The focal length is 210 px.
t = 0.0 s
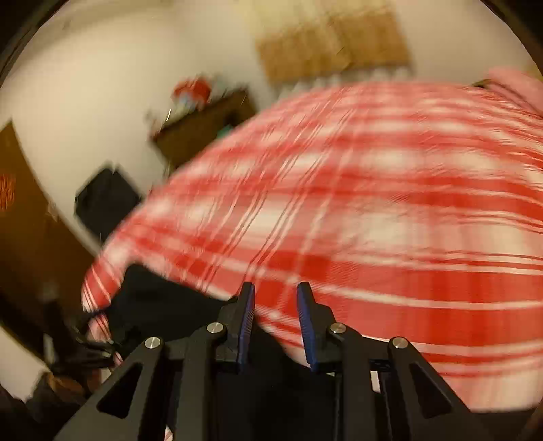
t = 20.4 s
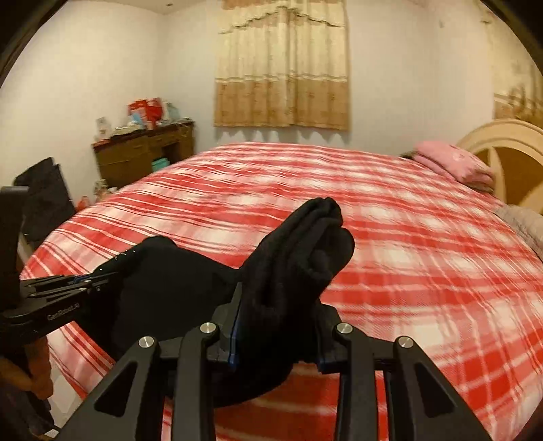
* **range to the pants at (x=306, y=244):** 0.121 m
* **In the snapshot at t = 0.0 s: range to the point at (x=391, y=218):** 0.216 m
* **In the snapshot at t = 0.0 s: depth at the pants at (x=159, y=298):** 0.244 m
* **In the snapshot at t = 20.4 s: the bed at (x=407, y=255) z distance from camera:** 0.320 m
